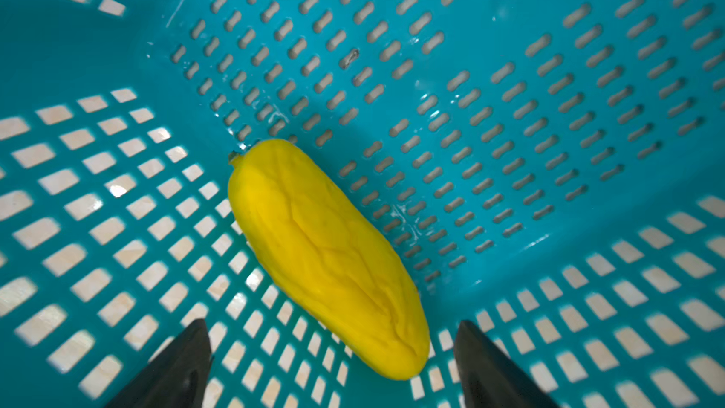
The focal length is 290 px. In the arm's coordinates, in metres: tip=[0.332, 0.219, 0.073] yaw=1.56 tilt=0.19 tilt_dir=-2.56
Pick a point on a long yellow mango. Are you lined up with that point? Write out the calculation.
Long yellow mango: at (325, 260)
Where the gripper would land: (340, 317)
Offset right in the picture: about -0.006 m
Offset up in the picture: about 0.019 m
Picture right, in the arm's axes = (cos(yaw), sin(yaw)) = (cos(1.56), sin(1.56)) = (0.011, 1.000)
Picture up, in the arm's axes = (-sin(yaw), cos(yaw)) = (-1.000, 0.011)
Move = offset right * picture right + offset up * picture up = -0.006 * (0.011, 1.000) + 0.019 * (-1.000, 0.011) = (-0.019, -0.006) m
Goal = tip + move = (0.332, 0.219) + (-0.019, -0.006) = (0.313, 0.213) m
Distance to move = sqrt((-0.019)^2 + (-0.006)^2) = 0.01992 m
Lined up (within 0.02 m)? 0.01992 < 0.02, so yes
